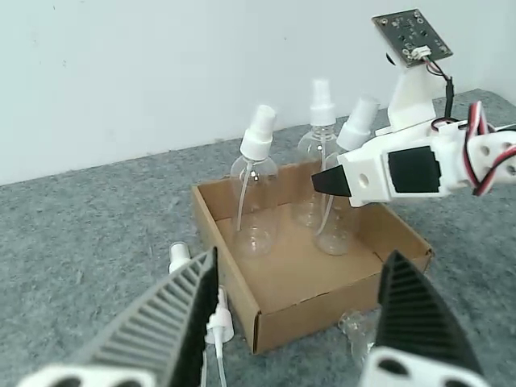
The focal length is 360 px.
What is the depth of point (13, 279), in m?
0.382
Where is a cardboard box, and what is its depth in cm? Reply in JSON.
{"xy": [289, 293], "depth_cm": 37.1}
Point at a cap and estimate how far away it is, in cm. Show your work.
Location: (323, 108)
Edges: (323, 79), (323, 126)
Apparent size = 126 - 79 = 47 px
Actual size ≈ 4.8 cm
Distance from the camera = focal length * actual size / apparent size = 360 * 4.8 / 47 = 36.8 cm
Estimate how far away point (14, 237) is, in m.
0.431
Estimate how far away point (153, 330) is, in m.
0.086
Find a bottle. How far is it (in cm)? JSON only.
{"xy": [253, 171], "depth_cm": 34.1}
